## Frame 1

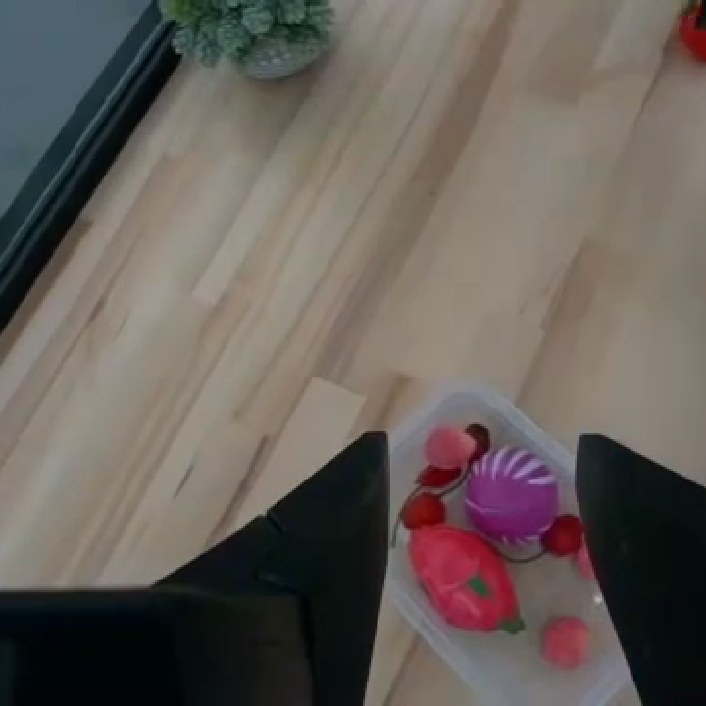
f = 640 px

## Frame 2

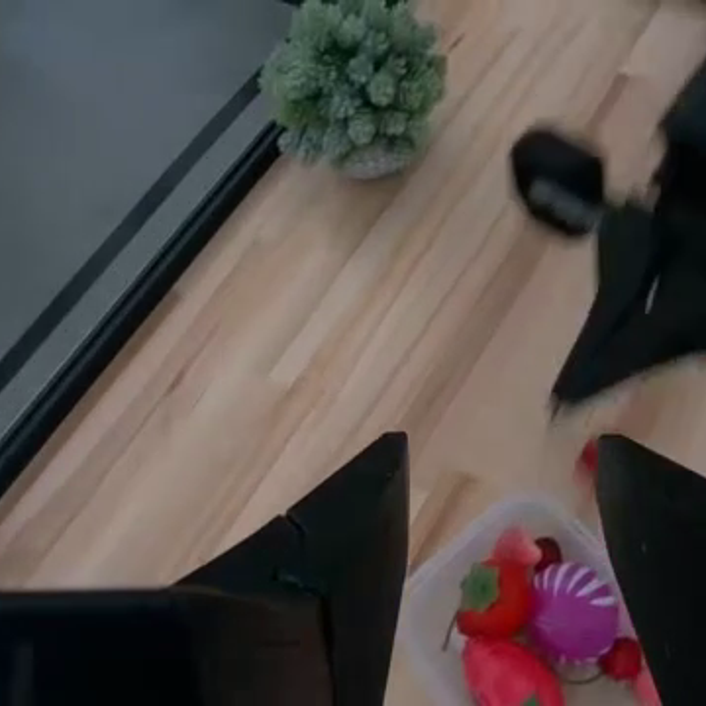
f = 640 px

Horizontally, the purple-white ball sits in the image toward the right.
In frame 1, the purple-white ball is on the right.
